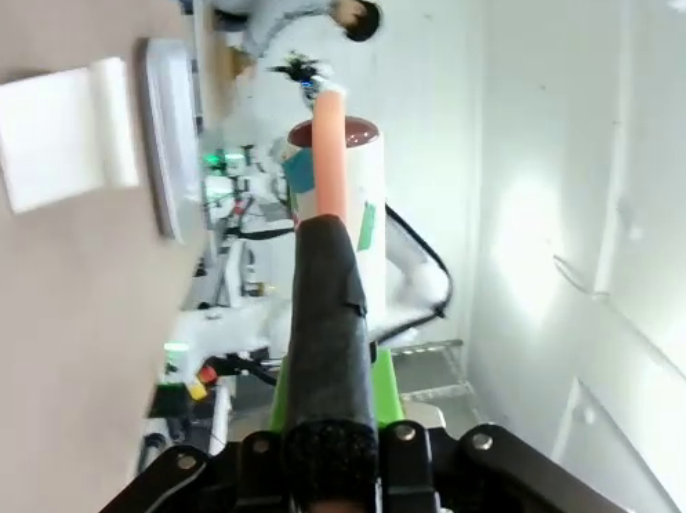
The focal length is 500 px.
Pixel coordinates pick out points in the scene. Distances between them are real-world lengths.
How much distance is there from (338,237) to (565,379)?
329.6 cm

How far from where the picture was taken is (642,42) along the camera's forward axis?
6.482 ft

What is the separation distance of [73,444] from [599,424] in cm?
294.1

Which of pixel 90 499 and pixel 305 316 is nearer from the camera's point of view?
pixel 305 316

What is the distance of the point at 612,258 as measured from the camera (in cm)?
247.3

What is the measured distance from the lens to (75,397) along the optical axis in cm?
42.2

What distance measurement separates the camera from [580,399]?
280.6 cm

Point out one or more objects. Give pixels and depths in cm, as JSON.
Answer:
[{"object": "lint roller", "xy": [329, 162], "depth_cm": 17.9}]

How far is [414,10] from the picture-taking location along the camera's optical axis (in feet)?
12.225

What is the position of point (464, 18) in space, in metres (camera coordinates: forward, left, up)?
(3.770, -1.023, 1.990)

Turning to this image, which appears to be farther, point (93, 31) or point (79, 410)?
point (93, 31)

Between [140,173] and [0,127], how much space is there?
0.393 metres

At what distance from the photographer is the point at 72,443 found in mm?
400

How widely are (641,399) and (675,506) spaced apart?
0.613m

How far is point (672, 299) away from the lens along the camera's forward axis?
200.0 centimetres

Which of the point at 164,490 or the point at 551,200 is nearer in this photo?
the point at 164,490

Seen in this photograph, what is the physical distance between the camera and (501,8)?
336.6 centimetres

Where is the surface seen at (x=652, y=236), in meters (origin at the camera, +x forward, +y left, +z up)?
(2.127, -1.519, 0.098)
